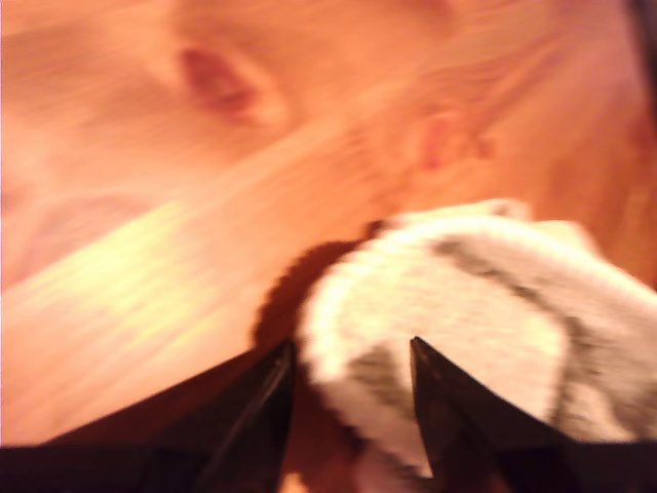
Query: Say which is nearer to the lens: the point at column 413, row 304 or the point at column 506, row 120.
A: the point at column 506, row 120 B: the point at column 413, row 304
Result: B
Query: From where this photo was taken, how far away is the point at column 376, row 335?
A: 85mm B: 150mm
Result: B
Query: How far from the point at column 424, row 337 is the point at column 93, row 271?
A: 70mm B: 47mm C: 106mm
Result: C
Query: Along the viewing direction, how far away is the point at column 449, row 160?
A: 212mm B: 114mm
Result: A
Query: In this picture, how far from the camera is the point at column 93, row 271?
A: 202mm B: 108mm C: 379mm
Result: B
